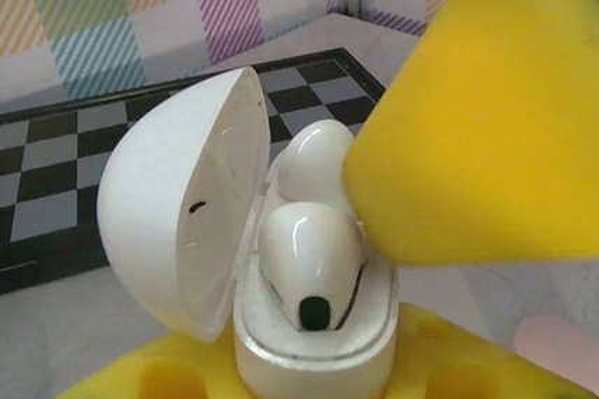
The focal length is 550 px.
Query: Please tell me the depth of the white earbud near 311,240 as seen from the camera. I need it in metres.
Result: About 0.064 m
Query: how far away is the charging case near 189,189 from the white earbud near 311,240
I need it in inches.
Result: About 0.6 in
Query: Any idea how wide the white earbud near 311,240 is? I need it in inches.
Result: About 0.5 in
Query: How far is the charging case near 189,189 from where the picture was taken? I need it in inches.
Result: About 2.4 in
